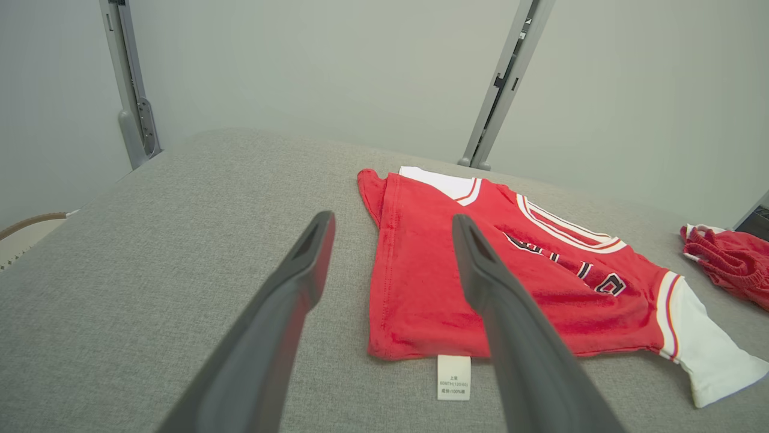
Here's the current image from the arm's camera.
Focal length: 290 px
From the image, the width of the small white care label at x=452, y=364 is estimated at 3 centimeters.
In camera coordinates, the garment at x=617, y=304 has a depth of 29 centimeters.
